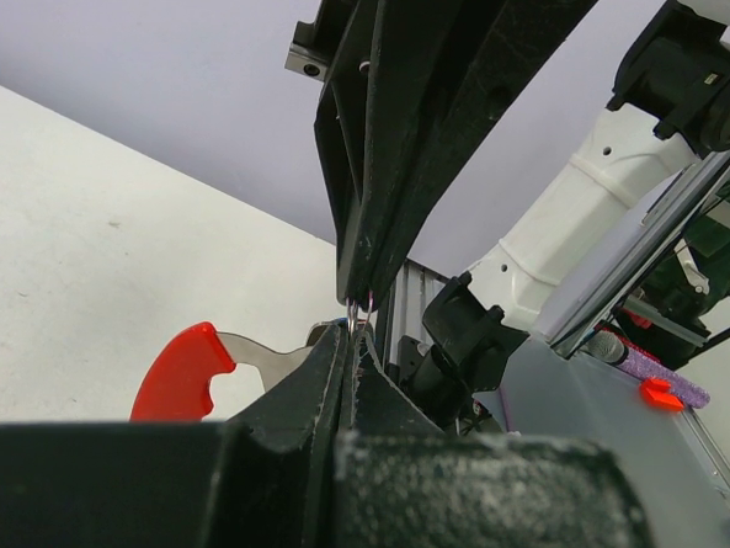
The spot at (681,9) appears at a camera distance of 0.35 m.
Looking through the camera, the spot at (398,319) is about 0.64 m away.
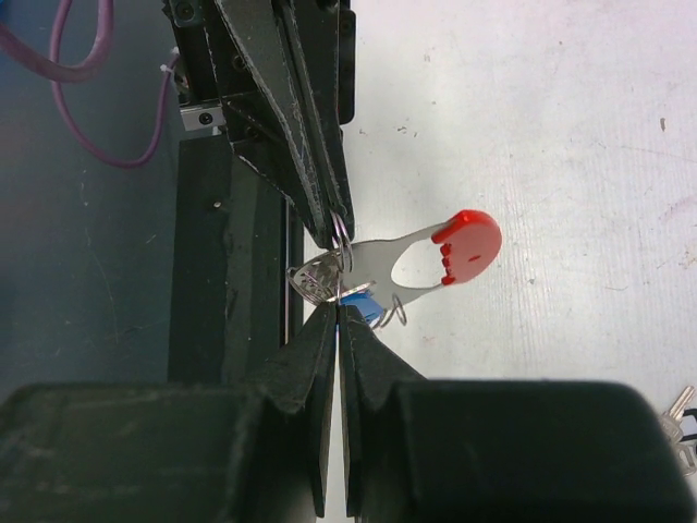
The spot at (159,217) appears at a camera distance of 0.51 m.
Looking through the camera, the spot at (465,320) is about 0.40 m away.
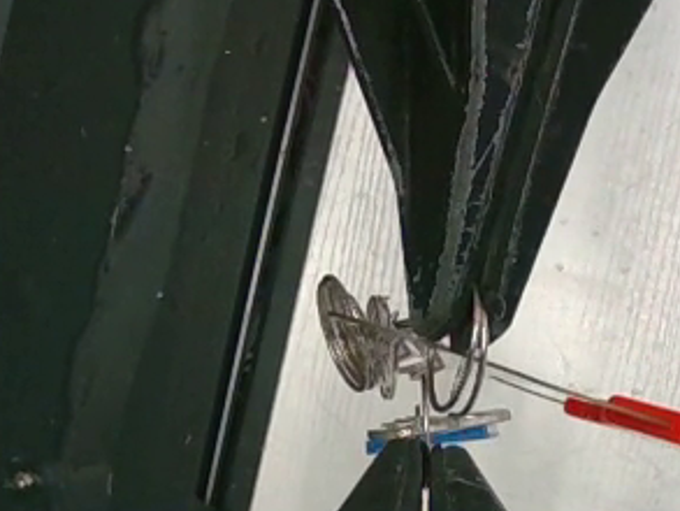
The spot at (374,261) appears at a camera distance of 0.40 m.
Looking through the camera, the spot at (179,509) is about 0.40 m away.
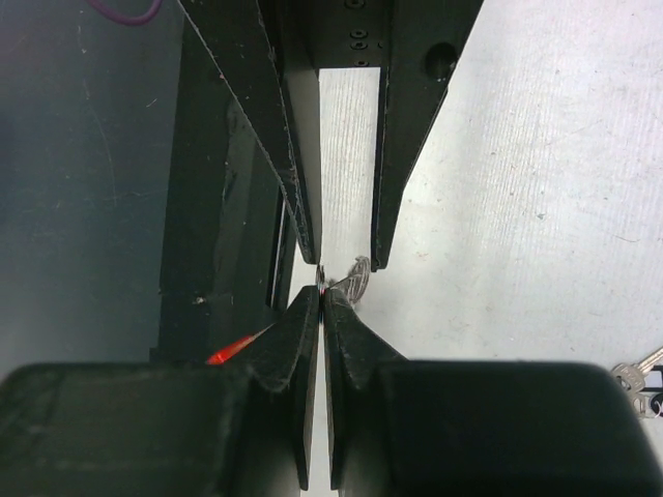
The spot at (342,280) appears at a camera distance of 0.41 m.
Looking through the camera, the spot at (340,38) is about 0.14 m away.
